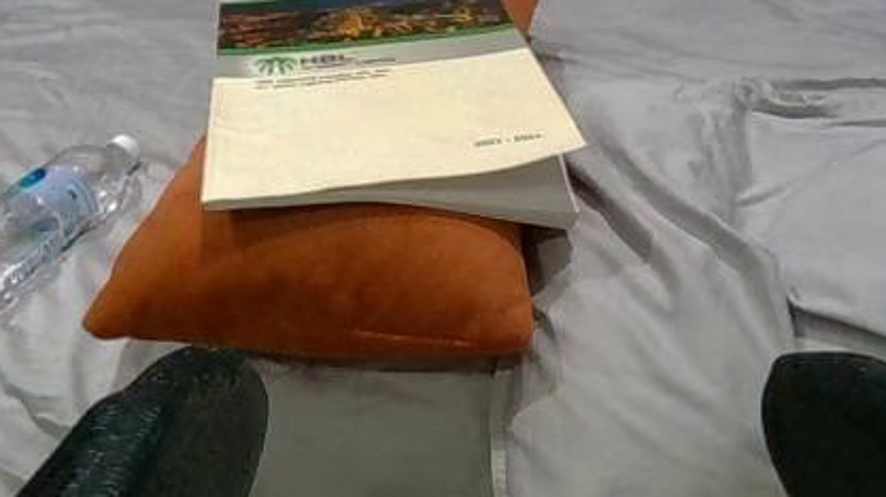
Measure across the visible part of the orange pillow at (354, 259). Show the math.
Actual size ≈ 21.9 cm
Opposite edges: (132, 237), (525, 277)
Size in pixels = √((525 − 132)² + (277 − 237)²) = 395 px
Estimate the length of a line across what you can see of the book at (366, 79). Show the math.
Actual size ≈ 21.5 cm
Opposite edges: (216, 72), (552, 88)
Size in pixels = √((552 − 216)² + (88 − 72)²) = 336 px
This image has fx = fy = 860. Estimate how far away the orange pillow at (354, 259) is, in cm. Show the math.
Depth = focal length × actual size ÷ size in pixels = 860 × 21.9 ÷ 395 = 47.7 cm
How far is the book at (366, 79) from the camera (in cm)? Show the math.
Depth = focal length × actual size ÷ size in pixels = 860 × 21.5 ÷ 336 = 55.0 cm
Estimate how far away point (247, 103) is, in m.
0.522
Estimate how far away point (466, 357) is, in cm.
48.6
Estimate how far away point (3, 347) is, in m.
0.564
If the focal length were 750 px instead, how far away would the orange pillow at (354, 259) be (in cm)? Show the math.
Depth = focal length × actual size ÷ size in pixels = 750 × 21.9 ÷ 395 = 41.6 cm
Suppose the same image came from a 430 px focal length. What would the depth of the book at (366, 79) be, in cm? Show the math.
Depth = focal length × actual size ÷ size in pixels = 430 × 21.5 ÷ 336 = 27.5 cm
